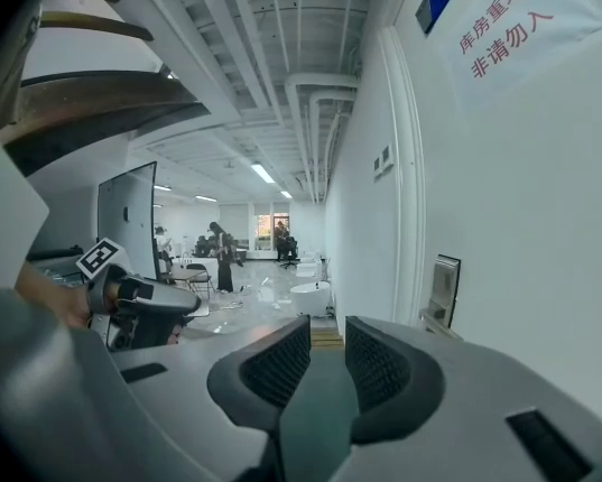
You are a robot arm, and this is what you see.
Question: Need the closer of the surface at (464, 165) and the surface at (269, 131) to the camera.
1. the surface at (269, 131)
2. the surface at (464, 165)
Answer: 2

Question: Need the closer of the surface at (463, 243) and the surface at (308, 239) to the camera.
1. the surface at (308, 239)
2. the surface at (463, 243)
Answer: 2

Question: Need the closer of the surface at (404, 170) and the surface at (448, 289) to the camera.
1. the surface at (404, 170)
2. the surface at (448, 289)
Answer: 2

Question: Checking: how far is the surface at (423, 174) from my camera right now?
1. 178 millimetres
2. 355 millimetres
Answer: 2

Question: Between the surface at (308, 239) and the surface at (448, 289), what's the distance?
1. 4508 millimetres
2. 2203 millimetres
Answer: 1

